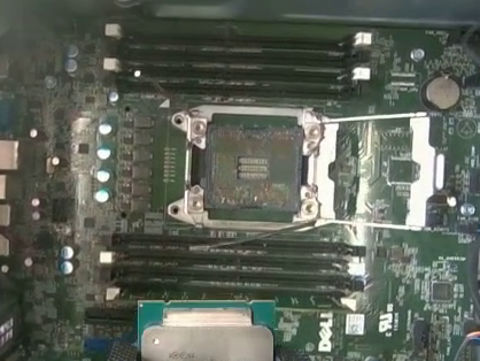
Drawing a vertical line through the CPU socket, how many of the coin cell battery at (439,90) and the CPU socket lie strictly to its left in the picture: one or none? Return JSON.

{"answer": "none"}

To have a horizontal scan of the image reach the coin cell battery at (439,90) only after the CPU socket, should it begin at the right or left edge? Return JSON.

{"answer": "left"}

